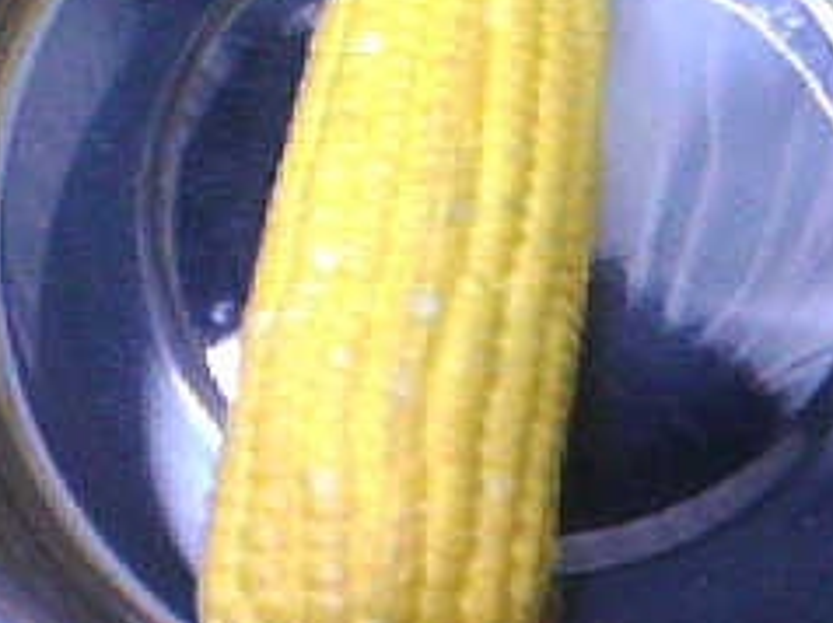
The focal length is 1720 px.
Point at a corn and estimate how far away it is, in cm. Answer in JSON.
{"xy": [383, 530], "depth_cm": 22.5}
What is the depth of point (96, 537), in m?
0.277
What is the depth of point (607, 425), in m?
0.301
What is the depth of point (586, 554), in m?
0.290
